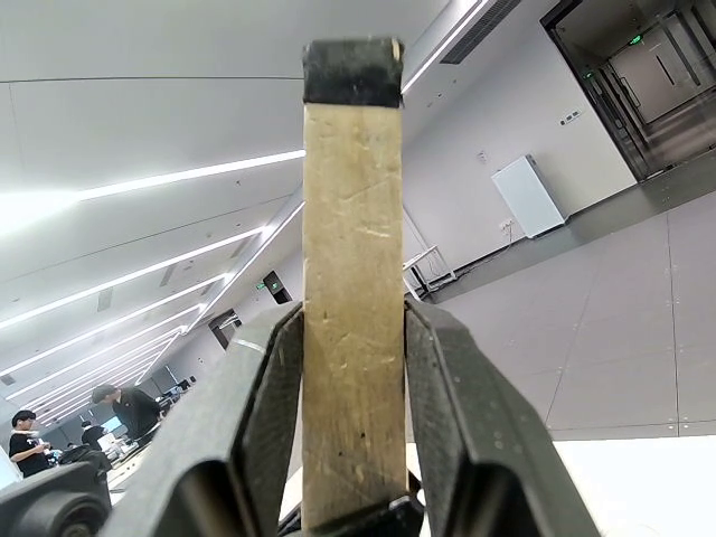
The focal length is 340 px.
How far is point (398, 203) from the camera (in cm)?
9.5
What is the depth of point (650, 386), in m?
1.218
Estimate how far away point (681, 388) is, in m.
1.121
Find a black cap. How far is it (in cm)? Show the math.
Location: (352, 74)
Endpoints: (303, 73), (402, 73)
Apparent size = 402 - 303 = 99 px
Real size ~ 2.8 cm
Distance from the camera = focal length * real size / apparent size = 340 * 2.8 / 99 = 9.6 cm
